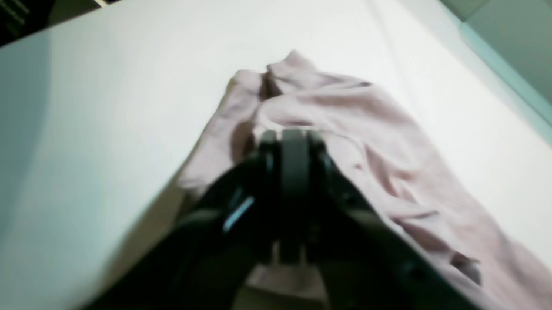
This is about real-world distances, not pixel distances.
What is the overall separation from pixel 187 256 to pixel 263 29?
36.2 cm

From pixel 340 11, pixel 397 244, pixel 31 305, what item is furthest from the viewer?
pixel 340 11

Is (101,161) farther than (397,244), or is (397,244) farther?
(101,161)

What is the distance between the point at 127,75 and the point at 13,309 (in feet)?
0.623

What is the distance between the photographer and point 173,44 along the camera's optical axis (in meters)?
0.321

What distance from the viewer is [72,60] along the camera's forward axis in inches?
10.64

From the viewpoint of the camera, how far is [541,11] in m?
0.542

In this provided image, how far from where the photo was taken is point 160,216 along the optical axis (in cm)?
23.4

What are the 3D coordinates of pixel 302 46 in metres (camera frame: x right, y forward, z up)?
(0.033, 0.397, 0.132)

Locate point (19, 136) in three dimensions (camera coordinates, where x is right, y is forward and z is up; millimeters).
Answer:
(-178, 226, 13)

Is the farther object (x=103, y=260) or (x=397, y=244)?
(x=103, y=260)

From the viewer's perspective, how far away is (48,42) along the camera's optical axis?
0.886 ft

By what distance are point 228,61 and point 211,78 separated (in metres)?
0.033

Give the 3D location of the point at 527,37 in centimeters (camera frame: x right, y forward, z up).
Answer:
(45.3, 57.1, 21.3)

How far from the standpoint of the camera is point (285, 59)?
0.361 meters

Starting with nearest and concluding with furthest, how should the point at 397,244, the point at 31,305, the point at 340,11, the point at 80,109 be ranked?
the point at 397,244 → the point at 31,305 → the point at 80,109 → the point at 340,11

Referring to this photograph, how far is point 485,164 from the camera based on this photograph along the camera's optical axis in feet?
1.407

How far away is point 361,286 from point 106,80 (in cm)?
27.5

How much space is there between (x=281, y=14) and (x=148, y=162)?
0.870 feet

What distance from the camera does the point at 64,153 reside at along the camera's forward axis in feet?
0.759

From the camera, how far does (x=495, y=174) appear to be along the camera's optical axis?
0.428 metres

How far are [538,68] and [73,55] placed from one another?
0.728m
